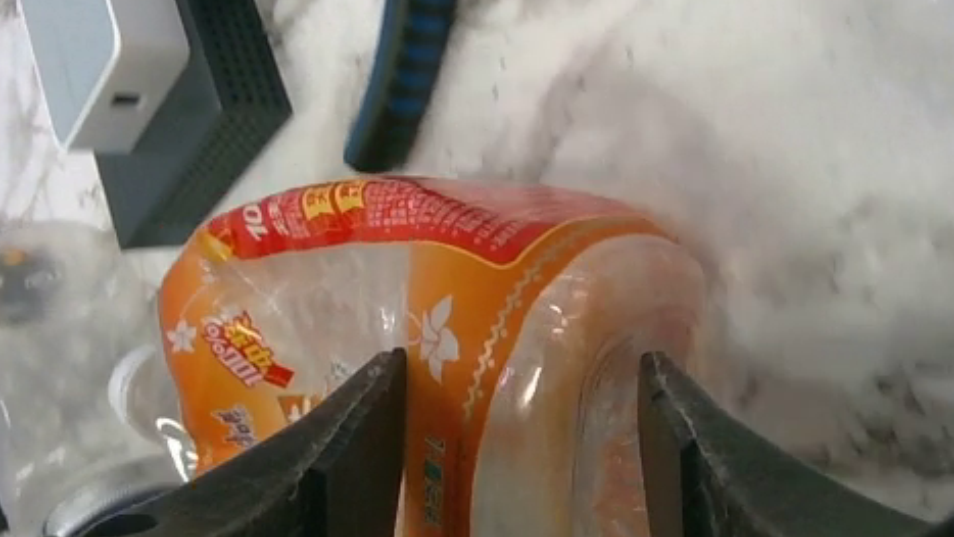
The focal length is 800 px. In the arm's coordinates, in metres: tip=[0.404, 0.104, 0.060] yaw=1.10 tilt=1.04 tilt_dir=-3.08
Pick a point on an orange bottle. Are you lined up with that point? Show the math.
Orange bottle: pixel (517, 446)
Where the gripper would land, going straight down: (530, 372)
Error right in the image ≈ 0.011 m
Error up in the image ≈ -0.009 m
Image right, in the arm's axes = (cos(yaw), sin(yaw)) = (cos(1.10), sin(1.10)) = (0.454, 0.891)
Image up, in the arm's axes = (-sin(yaw), cos(yaw)) = (-0.891, 0.454)
Move = error right × image right + error up × image up = 0.011 × (0.454, 0.891) + (-0.009) × (-0.891, 0.454) = (0.013, 0.006) m
Target = tip + move = (0.404, 0.104) + (0.013, 0.006) = (0.417, 0.110) m
Distance to move = √(0.013² + 0.006²) = 0.014 m
Lined up (within 0.02 m)? 0.014 < 0.02, so yes
